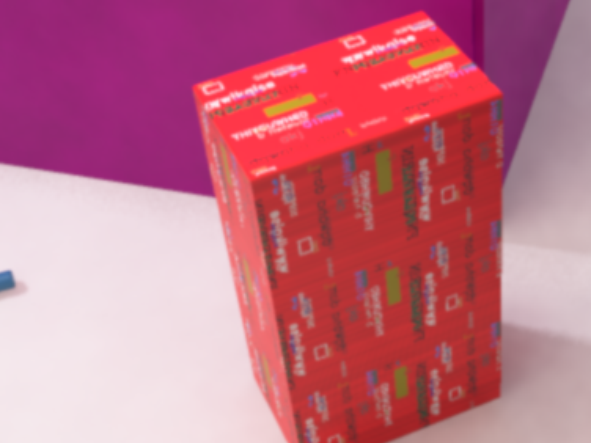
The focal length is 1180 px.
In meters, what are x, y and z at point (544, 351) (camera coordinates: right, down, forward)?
(0.116, 0.060, 0.548)

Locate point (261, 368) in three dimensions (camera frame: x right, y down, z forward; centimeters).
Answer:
(-1.5, 6.5, 52.1)

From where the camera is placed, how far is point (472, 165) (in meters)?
0.434

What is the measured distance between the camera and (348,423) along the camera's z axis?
498 millimetres

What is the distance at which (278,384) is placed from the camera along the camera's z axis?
0.489m

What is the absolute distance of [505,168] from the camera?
0.635 metres

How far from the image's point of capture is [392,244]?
44.3cm

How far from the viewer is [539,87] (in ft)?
2.293

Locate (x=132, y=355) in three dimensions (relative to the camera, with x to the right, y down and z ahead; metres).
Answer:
(-0.080, 0.066, 0.575)

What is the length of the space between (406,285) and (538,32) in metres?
0.262

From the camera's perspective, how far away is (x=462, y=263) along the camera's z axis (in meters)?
0.465

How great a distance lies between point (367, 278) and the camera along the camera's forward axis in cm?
44.9

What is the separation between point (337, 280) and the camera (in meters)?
0.443
